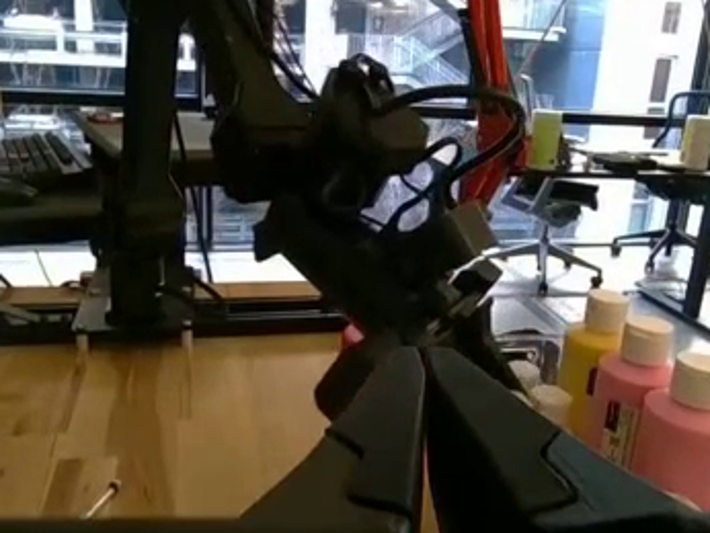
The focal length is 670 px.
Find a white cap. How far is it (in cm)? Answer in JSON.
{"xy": [698, 382], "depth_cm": 33.9}
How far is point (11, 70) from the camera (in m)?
3.24
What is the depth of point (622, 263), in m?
3.79
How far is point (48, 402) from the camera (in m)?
0.59
